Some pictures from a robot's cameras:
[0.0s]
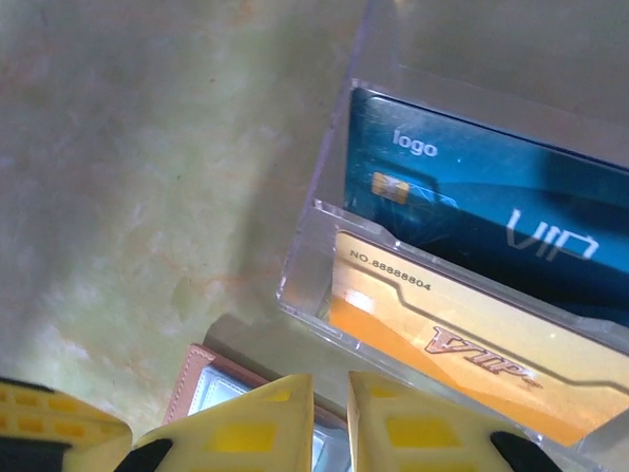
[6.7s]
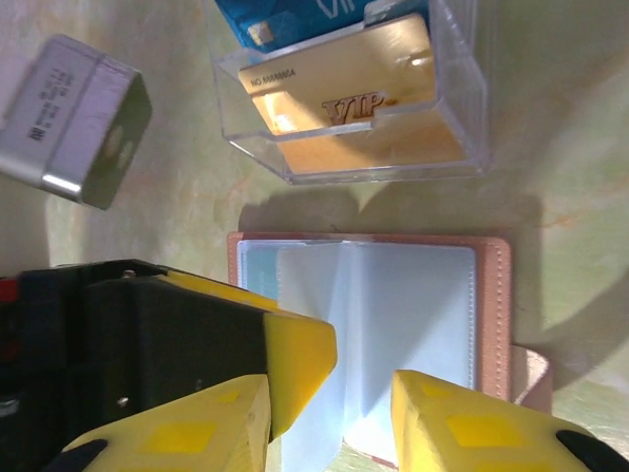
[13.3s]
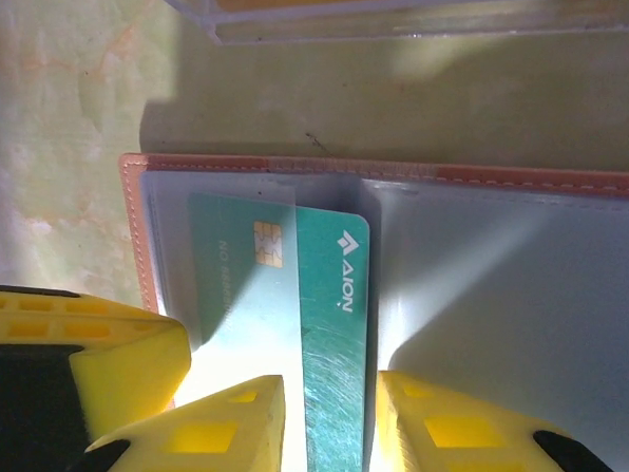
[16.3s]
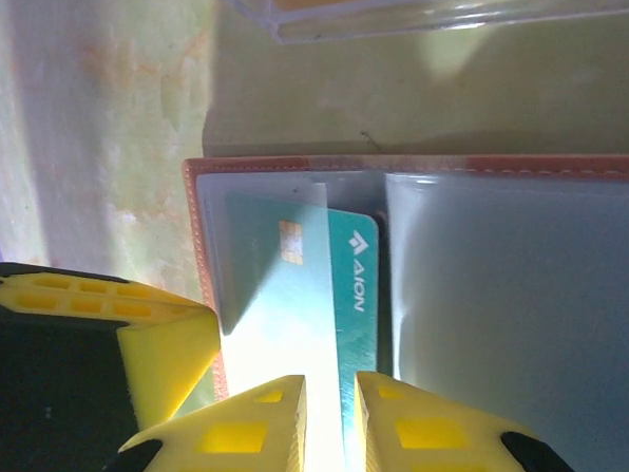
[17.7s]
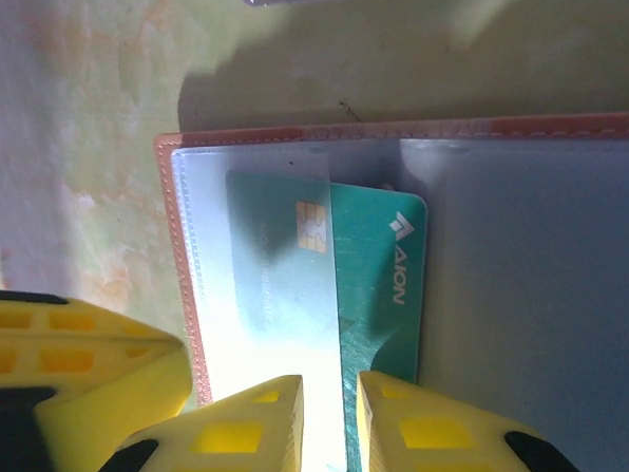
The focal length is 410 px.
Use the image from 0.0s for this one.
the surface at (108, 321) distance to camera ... 8.3 inches
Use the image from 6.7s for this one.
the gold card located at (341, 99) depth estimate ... 6.4 inches
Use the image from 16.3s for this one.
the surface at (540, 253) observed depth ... 2.8 inches
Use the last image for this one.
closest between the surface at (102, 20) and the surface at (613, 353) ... The surface at (613, 353)
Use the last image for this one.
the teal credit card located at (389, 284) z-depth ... 3.4 inches
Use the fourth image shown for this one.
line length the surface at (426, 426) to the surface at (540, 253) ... 1.4 inches
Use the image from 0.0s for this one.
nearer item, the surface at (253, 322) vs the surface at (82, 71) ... The surface at (253, 322)
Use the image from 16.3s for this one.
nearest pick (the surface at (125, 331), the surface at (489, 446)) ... The surface at (489, 446)
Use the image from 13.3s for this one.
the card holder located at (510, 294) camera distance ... 3.2 inches
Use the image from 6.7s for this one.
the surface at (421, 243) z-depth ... 6.6 inches
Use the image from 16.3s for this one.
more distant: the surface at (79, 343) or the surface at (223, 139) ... The surface at (223, 139)
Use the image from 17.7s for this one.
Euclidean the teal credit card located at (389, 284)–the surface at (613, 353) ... 1.6 inches
